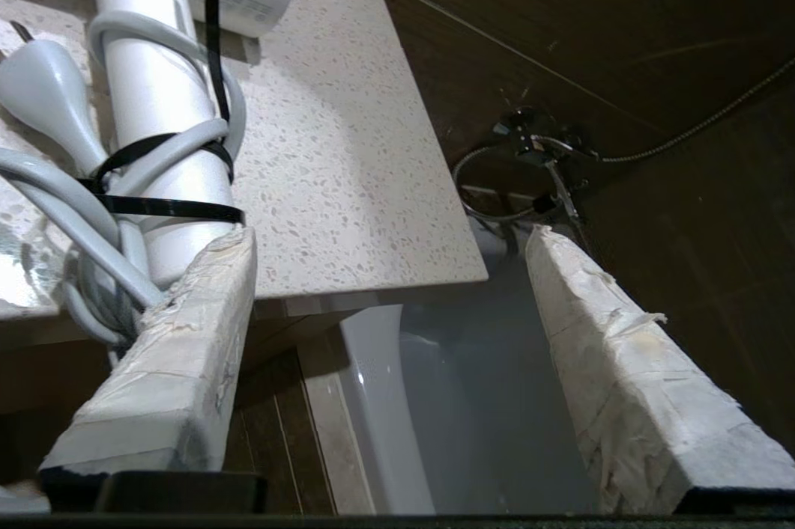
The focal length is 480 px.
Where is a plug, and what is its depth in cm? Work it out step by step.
Position in the image: (37, 83)
Endpoints: (24, 123), (78, 69)
Apparent size = √((78 − 24)² + (123 − 69)²) = 76 px
Real size ≈ 2.8 cm
Distance = focal length × real size / apparent size = 480 × 2.8 / 76 = 17.7 cm
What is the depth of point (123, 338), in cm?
16.4
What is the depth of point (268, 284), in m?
0.23
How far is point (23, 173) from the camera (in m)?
0.13
